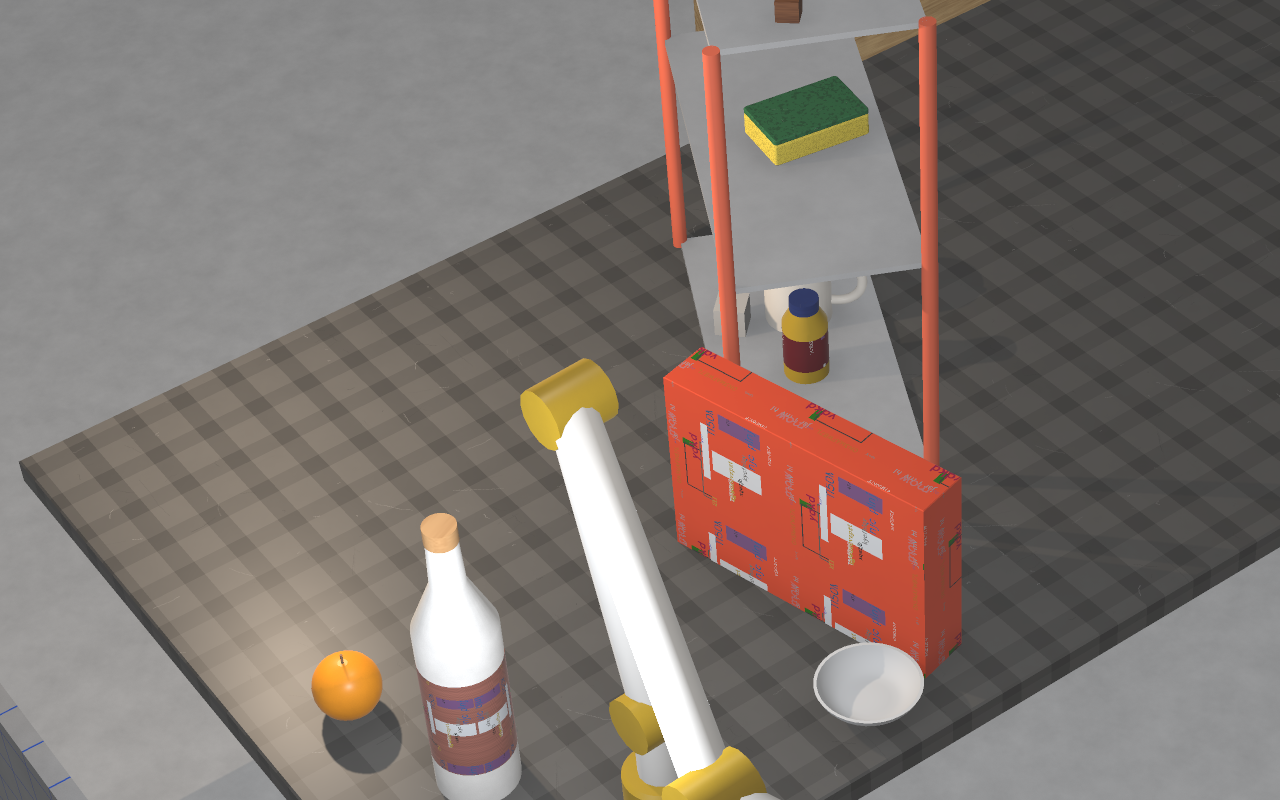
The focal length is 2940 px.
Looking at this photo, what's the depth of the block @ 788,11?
8.2 feet.
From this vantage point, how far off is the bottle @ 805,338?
9.5 feet.
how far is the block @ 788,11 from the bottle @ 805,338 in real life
1.6 feet.
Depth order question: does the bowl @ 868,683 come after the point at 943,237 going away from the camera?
No.
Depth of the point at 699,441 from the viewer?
8.8 feet.
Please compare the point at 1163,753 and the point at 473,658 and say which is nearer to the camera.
The point at 473,658.
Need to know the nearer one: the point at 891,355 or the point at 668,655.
The point at 668,655.
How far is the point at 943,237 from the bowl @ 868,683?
2.1 feet.
